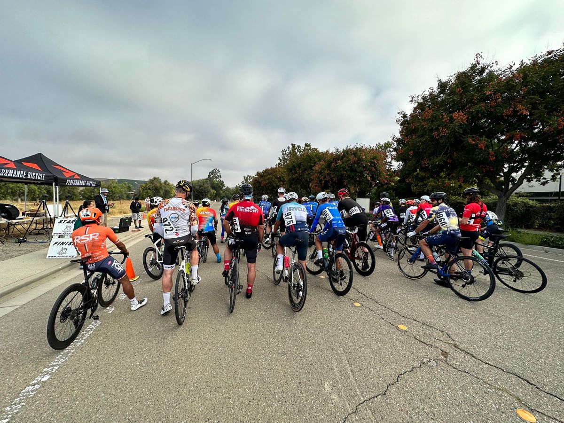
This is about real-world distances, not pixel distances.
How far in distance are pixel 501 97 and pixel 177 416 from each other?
13549 millimetres

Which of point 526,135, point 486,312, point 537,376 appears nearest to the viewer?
point 537,376

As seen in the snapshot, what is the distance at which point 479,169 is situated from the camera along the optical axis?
9695 mm

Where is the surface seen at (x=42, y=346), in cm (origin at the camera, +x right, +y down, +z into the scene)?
(-296, 166, 270)

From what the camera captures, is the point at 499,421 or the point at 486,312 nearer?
the point at 499,421

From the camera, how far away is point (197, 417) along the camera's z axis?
182 cm

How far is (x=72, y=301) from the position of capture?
2814 mm

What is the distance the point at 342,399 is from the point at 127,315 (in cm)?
327

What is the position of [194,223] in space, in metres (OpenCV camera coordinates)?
(-1.48, 0.20, 3.71)

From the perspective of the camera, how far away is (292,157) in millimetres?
29031

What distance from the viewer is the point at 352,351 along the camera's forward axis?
8.59ft

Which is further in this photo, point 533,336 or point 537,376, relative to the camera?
point 533,336

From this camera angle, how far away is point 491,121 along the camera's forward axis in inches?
381

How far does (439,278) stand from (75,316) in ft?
21.4

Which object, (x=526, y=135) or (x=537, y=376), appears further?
(x=526, y=135)

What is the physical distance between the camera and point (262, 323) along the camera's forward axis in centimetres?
322

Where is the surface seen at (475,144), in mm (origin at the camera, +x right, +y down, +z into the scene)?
(8176, -2831, 9250)

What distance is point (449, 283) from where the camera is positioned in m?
4.28

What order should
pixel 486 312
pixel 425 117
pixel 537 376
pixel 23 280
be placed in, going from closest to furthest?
pixel 537 376 < pixel 486 312 < pixel 23 280 < pixel 425 117

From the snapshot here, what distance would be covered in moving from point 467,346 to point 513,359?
41 centimetres

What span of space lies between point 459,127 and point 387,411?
37.0ft

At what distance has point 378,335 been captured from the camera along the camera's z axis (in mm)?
2928

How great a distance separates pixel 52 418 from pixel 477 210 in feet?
22.4
